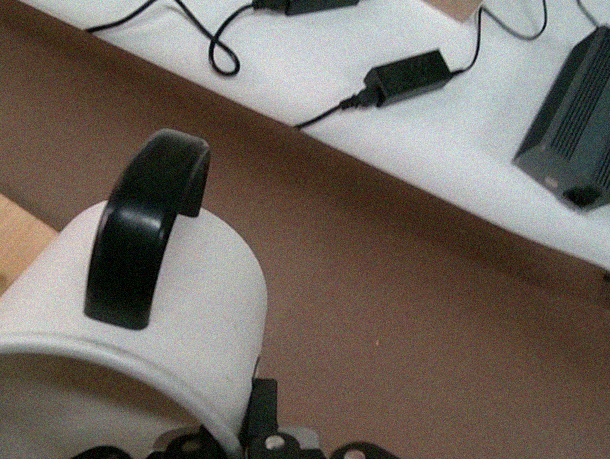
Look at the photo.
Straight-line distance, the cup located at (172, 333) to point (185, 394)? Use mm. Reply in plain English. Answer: Taking depth into account, the cup located at (172, 333) and point (185, 394) are 16 millimeters apart.
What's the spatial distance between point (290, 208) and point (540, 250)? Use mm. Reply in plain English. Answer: The Euclidean distance from point (290, 208) to point (540, 250) measures 334 millimeters.
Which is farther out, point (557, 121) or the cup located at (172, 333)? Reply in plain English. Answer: Comparing how far point (557, 121) and the cup located at (172, 333) are from the camera, the farther is point (557, 121).
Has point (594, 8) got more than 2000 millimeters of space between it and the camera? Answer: no
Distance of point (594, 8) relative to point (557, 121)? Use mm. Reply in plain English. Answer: The Euclidean distance from point (557, 121) to point (594, 8) measures 315 millimeters.
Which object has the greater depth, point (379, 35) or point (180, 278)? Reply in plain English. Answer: Of point (379, 35) and point (180, 278), the more remote from the camera is point (379, 35).
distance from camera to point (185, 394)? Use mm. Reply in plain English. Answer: The camera is separated from point (185, 394) by 112 millimeters.
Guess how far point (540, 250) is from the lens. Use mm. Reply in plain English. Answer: Looking through the camera, point (540, 250) is about 635 millimeters away.
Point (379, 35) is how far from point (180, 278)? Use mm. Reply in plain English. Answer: The estimated distance from point (379, 35) to point (180, 278) is 614 millimeters.
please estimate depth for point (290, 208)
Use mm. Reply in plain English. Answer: From the lens, point (290, 208) is about 548 millimeters away.
